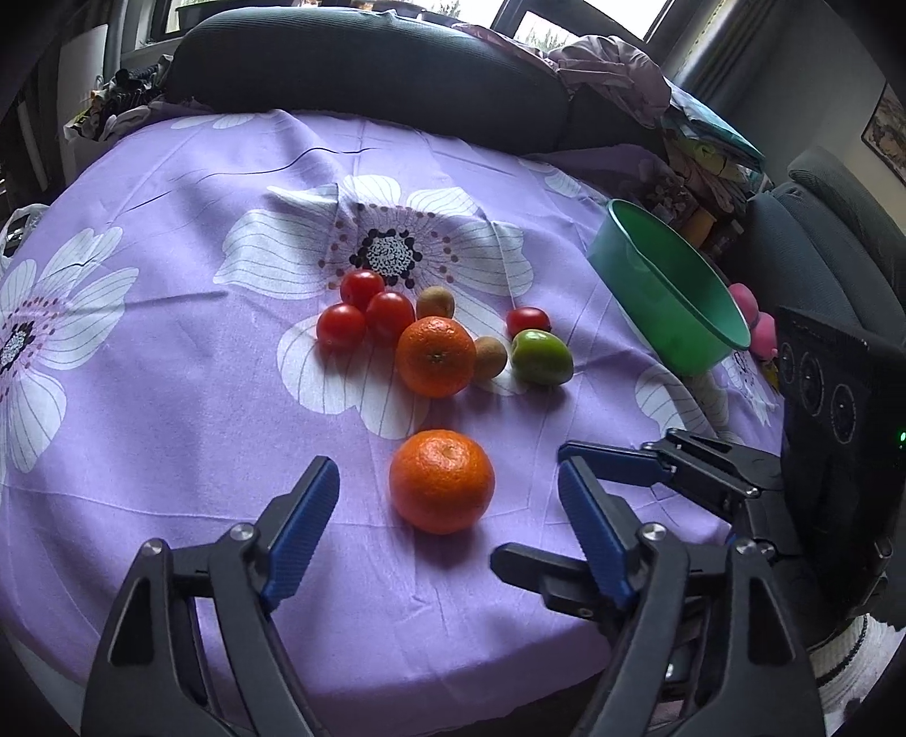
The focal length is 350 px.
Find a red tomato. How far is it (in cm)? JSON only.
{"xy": [360, 285], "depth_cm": 19.7}
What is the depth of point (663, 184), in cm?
54.8
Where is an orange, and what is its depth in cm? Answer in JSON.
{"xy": [441, 474], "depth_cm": 12.7}
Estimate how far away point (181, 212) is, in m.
0.19
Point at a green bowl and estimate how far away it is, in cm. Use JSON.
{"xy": [674, 297], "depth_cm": 21.8}
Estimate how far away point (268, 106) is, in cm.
37.2
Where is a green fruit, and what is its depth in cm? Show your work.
Position in the image: (542, 359)
Opposite edges: (538, 383), (547, 332)
Span in pixels = √((547 − 538)² + (383 − 332)²) = 52 px
Actual span ≈ 3.2 cm
Depth = focal length × actual span / span in pixels = 350 × 3.2 / 52 = 21.5 cm
